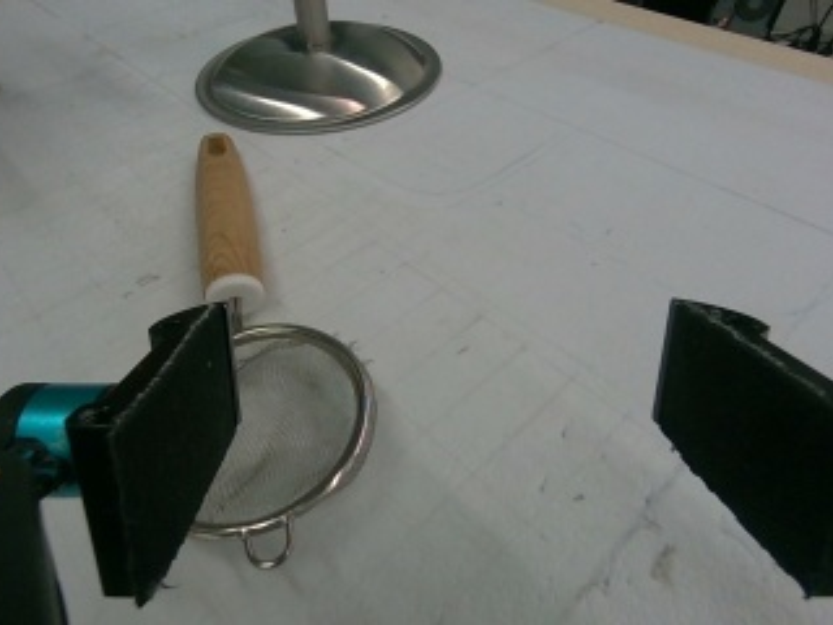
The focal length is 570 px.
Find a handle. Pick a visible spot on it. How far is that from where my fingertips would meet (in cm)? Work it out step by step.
Where the fingertips would meet: at (431, 355), depth ≈ 11.2 cm
Handle: at (225, 222), depth ≈ 21.7 cm
Ahead = object depth − fingertip depth = 21.7 − 11.2 = 10.5 cm
Right of the fingertips ≈ -7.1 cm
Down from the fingertips ≈ -4.3 cm
Straight-line distance = √(ahead² + right² + down²) = √(10.5² + (-7.1)² + (-4.3)²) = 13.4 cm
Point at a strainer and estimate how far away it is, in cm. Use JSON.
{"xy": [298, 449], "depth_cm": 16.9}
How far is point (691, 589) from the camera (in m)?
0.14
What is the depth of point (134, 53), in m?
0.38
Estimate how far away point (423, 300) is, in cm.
21.2
